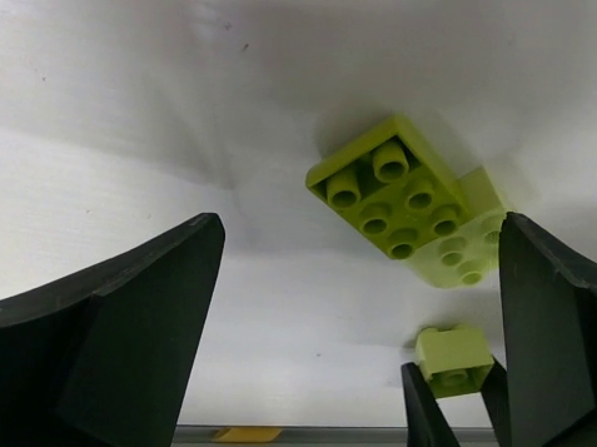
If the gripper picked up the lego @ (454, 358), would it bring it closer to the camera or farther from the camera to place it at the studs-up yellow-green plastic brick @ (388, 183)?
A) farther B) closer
B
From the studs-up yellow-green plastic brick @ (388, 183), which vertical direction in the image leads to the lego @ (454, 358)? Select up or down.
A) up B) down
B
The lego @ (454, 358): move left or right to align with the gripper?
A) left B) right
A
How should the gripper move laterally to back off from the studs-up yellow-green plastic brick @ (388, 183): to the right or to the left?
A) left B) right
A
